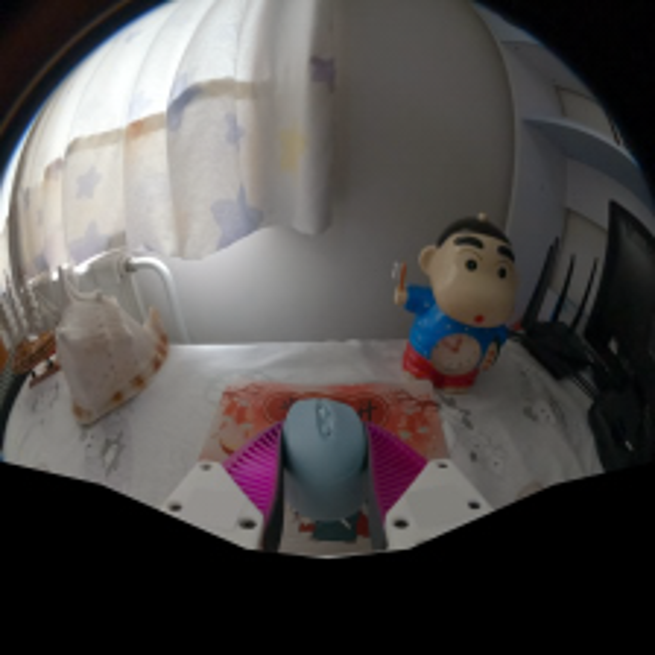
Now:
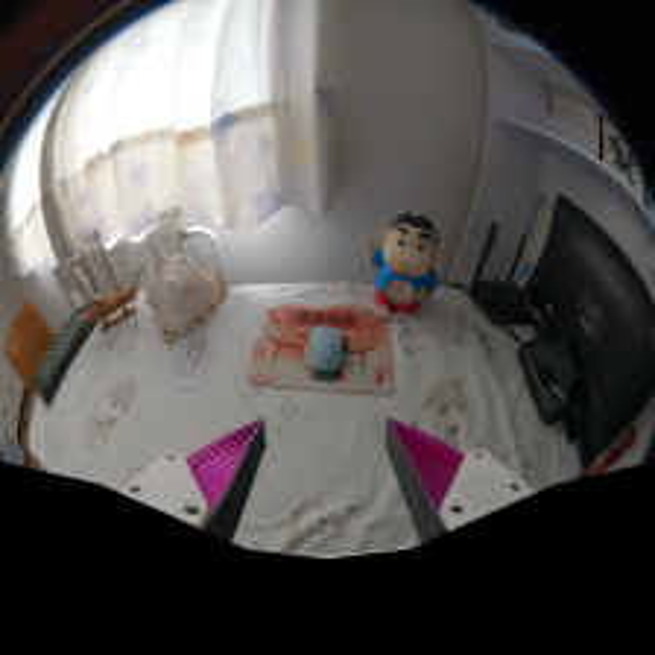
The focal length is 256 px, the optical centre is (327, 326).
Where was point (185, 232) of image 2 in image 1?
[131, 264]
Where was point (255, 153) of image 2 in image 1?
[220, 139]
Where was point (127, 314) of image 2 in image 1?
[51, 370]
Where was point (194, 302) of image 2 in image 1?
[107, 370]
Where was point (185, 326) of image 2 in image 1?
[100, 405]
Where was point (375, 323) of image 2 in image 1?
[416, 411]
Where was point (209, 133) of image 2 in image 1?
[164, 120]
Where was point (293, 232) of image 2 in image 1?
[274, 268]
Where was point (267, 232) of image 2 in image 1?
[238, 268]
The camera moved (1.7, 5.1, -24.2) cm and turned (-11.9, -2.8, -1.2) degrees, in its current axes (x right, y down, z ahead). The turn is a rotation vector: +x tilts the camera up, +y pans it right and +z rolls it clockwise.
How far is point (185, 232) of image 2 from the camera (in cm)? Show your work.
Same point in image 1: (131, 264)
Lens distortion: too large to triangulate
Depth by eye ~ 66.0 cm
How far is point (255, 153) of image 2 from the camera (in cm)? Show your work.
Same point in image 1: (220, 139)
Lens distortion: too large to triangulate
Depth by eye ~ 47.2 cm
